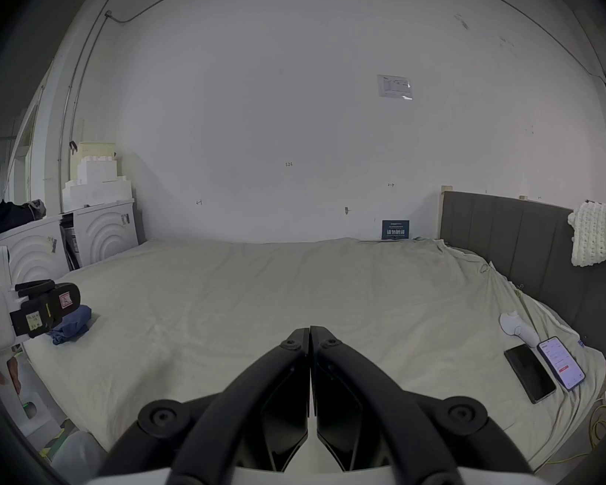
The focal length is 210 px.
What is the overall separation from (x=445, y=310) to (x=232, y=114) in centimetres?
147.6

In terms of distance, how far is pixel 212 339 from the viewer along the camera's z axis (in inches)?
16.87

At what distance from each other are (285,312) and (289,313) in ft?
0.042

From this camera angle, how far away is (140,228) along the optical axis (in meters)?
1.456

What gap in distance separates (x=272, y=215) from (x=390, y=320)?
38.68 inches

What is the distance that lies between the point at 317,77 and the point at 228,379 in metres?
1.461

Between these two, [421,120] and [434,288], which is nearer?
[434,288]

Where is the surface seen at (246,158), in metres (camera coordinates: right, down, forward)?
(-0.358, -0.522, 1.219)

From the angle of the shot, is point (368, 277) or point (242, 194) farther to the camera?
point (242, 194)

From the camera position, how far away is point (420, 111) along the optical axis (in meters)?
1.001

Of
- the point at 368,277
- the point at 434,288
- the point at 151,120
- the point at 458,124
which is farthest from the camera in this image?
the point at 151,120

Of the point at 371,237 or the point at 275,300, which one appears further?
the point at 371,237

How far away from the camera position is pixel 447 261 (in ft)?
2.411

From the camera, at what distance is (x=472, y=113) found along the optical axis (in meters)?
0.927

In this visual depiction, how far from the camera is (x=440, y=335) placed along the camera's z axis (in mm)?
379

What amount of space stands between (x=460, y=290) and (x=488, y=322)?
168 mm

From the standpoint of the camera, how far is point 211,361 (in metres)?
0.365

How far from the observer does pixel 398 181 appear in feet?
3.746

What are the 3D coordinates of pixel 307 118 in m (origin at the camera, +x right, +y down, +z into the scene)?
(0.019, -0.737, 1.112)

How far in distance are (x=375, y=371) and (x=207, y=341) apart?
47.0cm

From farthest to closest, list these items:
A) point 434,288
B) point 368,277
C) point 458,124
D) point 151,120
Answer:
point 151,120
point 458,124
point 368,277
point 434,288

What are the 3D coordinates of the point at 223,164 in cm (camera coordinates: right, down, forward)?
(-51.7, -49.7, 124.5)

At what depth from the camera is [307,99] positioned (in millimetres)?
1080
